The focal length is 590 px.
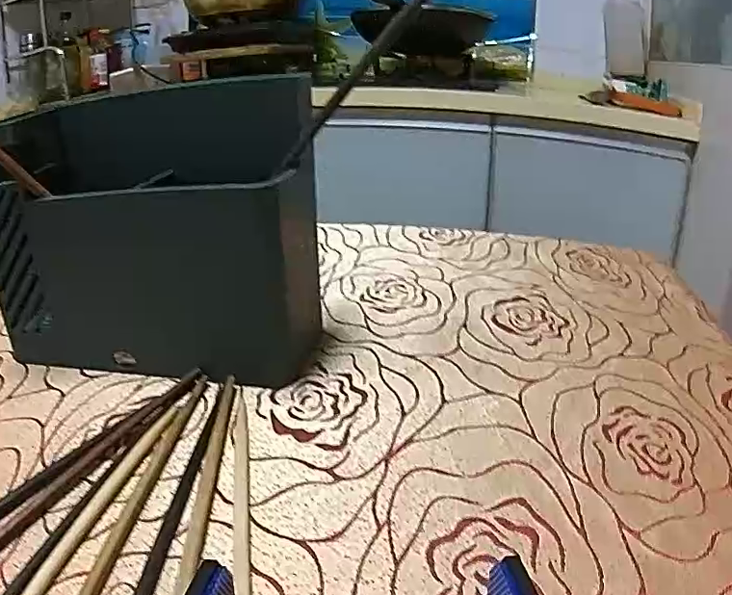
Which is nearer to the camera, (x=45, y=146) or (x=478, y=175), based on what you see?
(x=45, y=146)

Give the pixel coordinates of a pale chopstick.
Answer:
(244, 568)

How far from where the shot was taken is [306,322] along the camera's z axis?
0.35 metres

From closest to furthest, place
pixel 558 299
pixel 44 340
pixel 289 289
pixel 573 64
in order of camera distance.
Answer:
pixel 289 289
pixel 44 340
pixel 558 299
pixel 573 64

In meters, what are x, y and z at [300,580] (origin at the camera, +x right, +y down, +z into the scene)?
(-0.025, 0.103, 0.199)

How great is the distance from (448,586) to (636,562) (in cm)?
7.9

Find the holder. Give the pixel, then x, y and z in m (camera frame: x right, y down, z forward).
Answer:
(165, 250), at (-0.103, -0.027, 0.298)

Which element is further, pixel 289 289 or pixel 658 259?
pixel 658 259

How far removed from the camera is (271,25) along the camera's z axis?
4.018 feet

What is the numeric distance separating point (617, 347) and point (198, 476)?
0.27 m

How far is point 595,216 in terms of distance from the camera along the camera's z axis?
108.4 cm

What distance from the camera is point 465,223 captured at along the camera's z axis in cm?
115.0

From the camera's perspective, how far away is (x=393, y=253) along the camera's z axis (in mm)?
524

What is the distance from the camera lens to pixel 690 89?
1.02m

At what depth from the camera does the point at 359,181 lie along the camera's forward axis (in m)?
1.16

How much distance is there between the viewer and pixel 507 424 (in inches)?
11.36

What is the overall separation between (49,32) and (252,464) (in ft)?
4.90

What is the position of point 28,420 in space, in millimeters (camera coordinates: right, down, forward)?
(-194, 61, 295)

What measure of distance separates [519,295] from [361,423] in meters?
0.20
